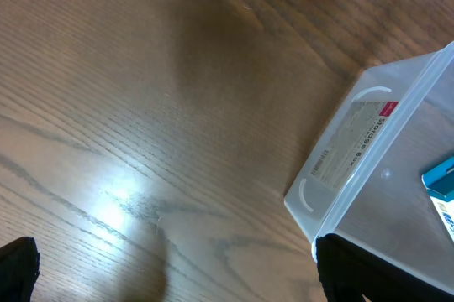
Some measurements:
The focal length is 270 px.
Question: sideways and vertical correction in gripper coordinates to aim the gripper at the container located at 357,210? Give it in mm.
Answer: 188 mm to the right; 117 mm down

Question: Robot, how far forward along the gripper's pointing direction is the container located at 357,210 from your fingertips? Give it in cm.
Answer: approximately 16.9 cm

